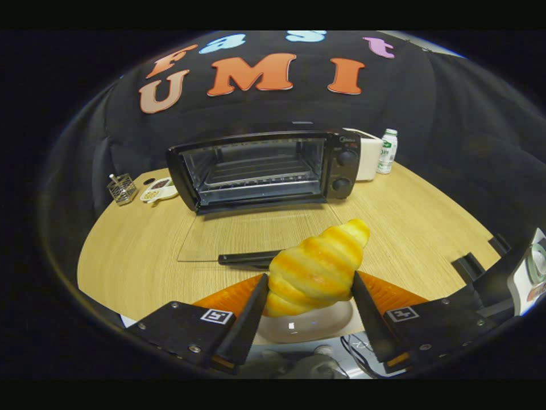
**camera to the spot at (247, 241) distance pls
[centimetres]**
34.9 centimetres

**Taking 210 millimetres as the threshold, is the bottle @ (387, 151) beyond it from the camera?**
Yes

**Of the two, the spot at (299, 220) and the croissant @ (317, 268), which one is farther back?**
The spot at (299, 220)

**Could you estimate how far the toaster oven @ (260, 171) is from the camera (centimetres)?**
45.5 centimetres

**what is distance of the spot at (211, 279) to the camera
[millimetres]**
279 millimetres

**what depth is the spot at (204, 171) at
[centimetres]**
44.2 centimetres

